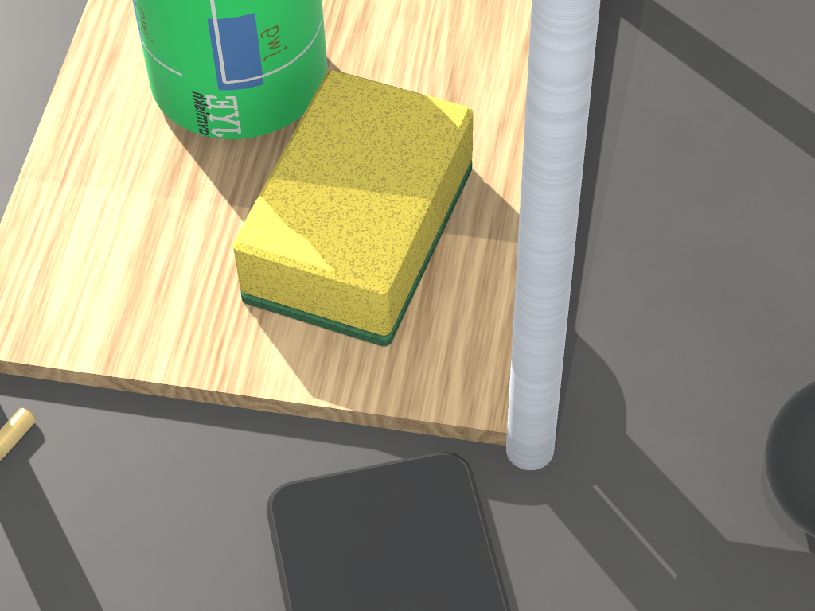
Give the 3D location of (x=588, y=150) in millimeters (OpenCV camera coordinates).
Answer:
(71, -61, 677)

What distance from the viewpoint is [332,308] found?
1.991 feet

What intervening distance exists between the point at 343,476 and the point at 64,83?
8.40 inches

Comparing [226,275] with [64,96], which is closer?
[226,275]

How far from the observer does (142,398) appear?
0.615 meters

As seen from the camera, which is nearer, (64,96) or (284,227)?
(284,227)

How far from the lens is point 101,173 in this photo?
664 mm

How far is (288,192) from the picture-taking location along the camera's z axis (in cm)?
61.2

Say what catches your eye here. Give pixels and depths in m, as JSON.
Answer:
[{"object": "sponge", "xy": [355, 207], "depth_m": 0.607}]

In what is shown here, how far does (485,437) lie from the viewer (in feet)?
1.967

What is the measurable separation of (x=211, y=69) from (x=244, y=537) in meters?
0.172

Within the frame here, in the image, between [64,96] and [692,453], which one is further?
[64,96]

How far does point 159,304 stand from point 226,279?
0.085 feet

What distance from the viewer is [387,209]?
60.6 centimetres

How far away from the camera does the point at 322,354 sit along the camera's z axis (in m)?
0.614

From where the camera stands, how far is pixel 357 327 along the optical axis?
2.004 feet

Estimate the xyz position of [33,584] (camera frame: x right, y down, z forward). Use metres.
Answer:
(-0.124, 0.092, 0.575)

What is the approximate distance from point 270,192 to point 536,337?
130mm
